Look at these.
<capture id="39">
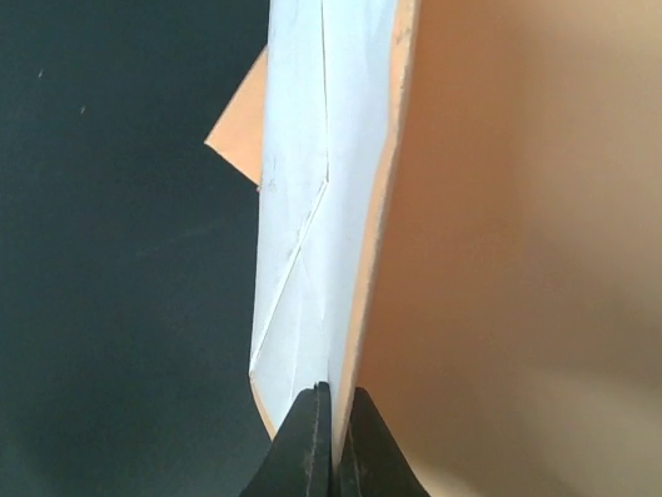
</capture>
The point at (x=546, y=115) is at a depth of 15.8 cm.
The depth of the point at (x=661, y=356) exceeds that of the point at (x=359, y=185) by 2.5 cm.
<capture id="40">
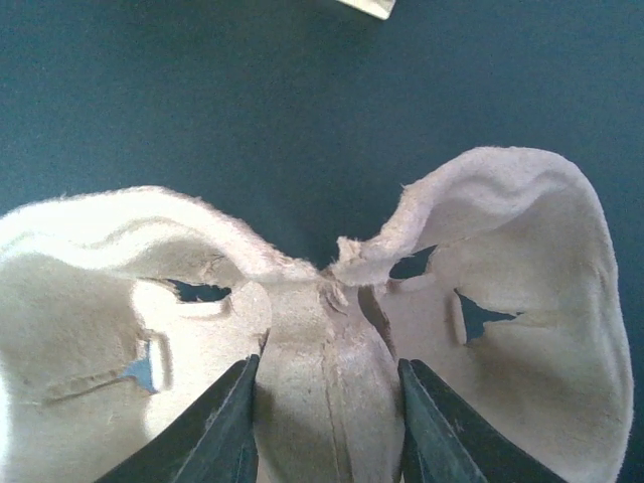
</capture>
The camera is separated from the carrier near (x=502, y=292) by 14.3 cm.
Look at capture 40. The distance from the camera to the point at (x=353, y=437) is 7.8 cm.
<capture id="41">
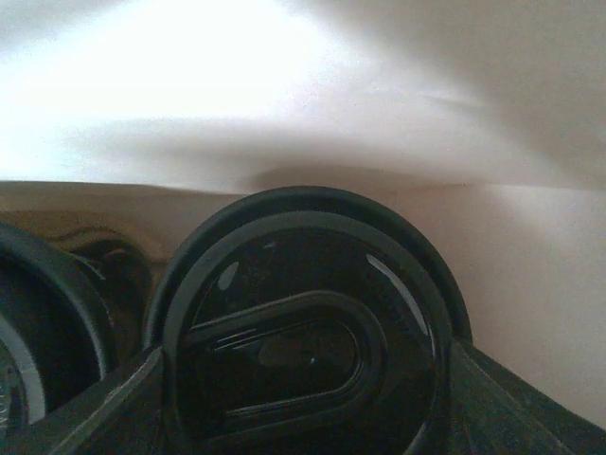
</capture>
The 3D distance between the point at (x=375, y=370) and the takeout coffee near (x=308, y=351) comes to 1.7 cm.
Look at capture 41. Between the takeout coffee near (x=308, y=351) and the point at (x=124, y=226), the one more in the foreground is the takeout coffee near (x=308, y=351).
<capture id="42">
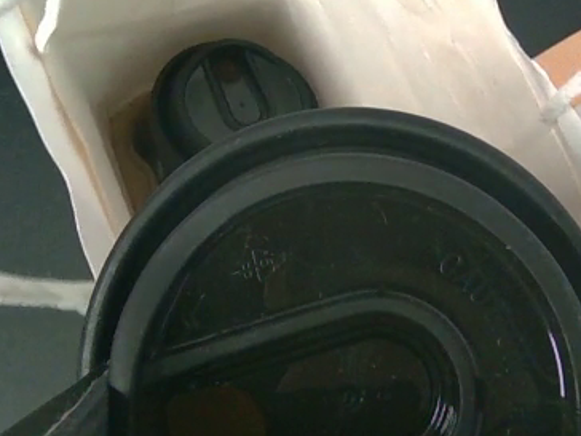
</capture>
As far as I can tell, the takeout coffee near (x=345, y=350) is 9.2 cm from the camera.
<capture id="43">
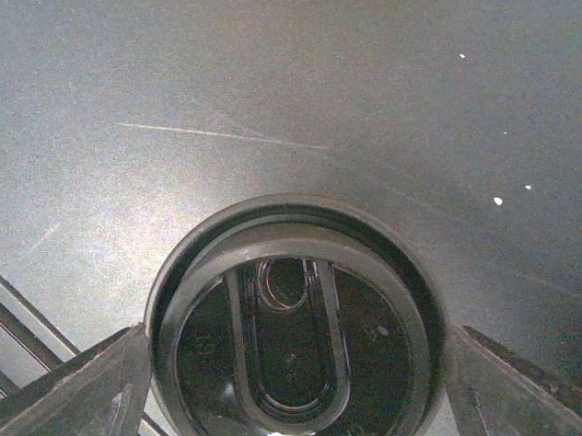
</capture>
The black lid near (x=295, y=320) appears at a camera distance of 9.5 cm.
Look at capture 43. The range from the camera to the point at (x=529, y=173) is 19.4 cm.
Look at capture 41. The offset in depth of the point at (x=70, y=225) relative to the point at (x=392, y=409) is 9.2 cm.
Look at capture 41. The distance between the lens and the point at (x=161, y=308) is 9.7 cm.
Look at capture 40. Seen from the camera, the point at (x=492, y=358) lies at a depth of 14.7 cm.
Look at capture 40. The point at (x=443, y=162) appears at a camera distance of 19.5 cm.
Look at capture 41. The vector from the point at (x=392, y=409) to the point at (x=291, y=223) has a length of 5.3 cm.
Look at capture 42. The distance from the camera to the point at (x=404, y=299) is 8.9 cm.
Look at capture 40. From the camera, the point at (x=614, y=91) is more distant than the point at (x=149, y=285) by 6.5 cm.
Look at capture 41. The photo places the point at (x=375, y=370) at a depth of 9.2 cm.
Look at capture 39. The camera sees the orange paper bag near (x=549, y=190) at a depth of 15.5 cm.
